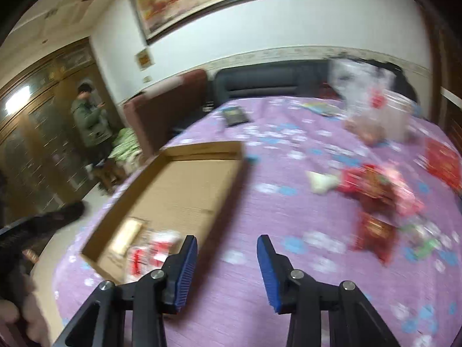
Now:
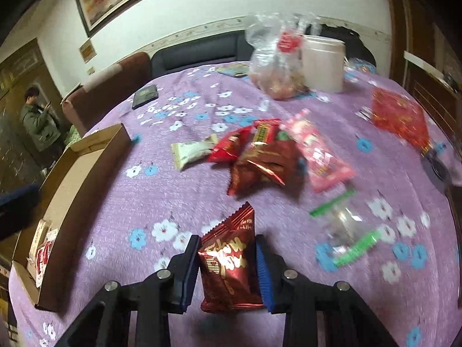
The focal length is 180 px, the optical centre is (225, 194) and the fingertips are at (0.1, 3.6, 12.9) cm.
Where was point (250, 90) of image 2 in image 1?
[345, 134]
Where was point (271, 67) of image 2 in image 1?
[364, 118]
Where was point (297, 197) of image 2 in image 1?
[393, 220]
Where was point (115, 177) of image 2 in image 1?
[244, 190]
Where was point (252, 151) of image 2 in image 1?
[375, 189]
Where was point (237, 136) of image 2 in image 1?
[358, 176]
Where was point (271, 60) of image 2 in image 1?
[364, 113]
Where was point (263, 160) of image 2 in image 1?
[387, 197]
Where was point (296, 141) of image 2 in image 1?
[394, 184]
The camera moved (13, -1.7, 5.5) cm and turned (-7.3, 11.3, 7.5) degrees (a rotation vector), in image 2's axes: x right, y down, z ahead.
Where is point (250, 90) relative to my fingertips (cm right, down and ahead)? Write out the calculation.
Same point in image 1: (345, 134)
Lens distortion: too large to triangulate
Depth ~ 27.0 cm
Right of the camera ~ 4.3 cm
Down from the camera ~ -17.7 cm
From the fingertips = (right, down, depth) - fingertips = (4.3, -17.7, 27.0) - (0.1, 3.6, 12.9) = (4.2, -21.3, 14.1) cm
Would closing now pinch that exact spot? no
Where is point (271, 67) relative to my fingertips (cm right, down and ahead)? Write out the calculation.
Same point in image 1: (364, 118)
Lens distortion: too large to triangulate
Depth ~ 22.5 cm
Right of the camera ~ 7.1 cm
Down from the camera ~ -20.0 cm
From the fingertips = (right, down, depth) - fingertips = (7.1, -20.0, 22.5) - (0.1, 3.6, 12.9) = (7.0, -23.6, 9.6) cm
Would closing now pinch that exact spot? no
